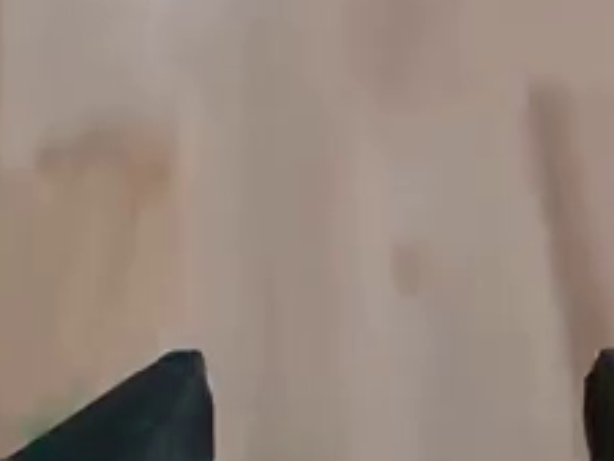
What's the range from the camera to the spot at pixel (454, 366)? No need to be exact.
about 20 centimetres
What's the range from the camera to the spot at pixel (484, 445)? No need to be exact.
about 20 centimetres
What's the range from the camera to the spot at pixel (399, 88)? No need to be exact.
about 23 centimetres
